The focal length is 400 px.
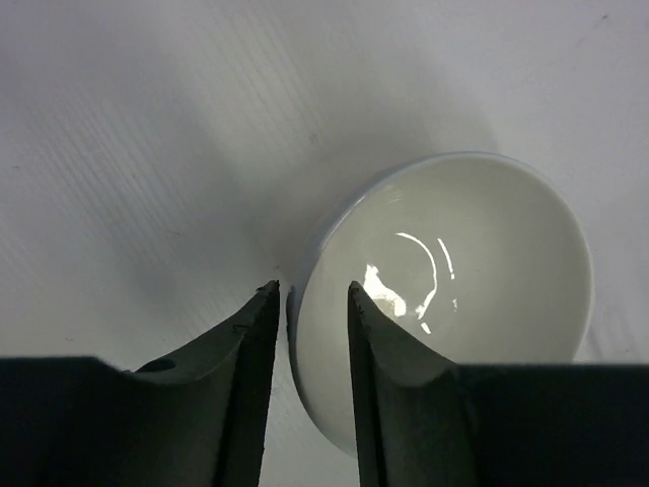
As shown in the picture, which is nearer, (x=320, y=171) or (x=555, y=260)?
(x=555, y=260)

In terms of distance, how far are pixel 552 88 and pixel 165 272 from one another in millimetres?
209

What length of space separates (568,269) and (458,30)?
11.8 centimetres

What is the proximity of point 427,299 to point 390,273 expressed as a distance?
0.022 meters

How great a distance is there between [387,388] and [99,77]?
0.539ft

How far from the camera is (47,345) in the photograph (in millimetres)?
171

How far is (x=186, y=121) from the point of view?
16.6cm

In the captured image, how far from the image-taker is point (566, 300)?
0.526 feet

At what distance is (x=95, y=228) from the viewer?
6.56 inches

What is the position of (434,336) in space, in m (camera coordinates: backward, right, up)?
(-0.192, 0.050, -0.044)

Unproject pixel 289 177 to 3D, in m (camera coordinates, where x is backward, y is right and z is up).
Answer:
(-0.179, -0.019, 0.032)

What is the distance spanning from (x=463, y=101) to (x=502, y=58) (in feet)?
0.093

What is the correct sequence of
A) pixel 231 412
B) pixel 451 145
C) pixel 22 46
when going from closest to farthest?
pixel 231 412 < pixel 22 46 < pixel 451 145

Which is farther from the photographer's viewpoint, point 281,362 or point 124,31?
point 281,362

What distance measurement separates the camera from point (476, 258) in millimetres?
179

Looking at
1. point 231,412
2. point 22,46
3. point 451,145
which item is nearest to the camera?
point 231,412

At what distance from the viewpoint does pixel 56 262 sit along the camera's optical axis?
0.166m

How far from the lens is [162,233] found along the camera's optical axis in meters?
0.173

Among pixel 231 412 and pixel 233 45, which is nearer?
pixel 231 412

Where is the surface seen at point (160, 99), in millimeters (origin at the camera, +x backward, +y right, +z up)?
(-162, -71, 61)

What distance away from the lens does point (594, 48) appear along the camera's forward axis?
0.652 feet

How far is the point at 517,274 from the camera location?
6.72 inches

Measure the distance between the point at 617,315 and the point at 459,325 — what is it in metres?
0.121
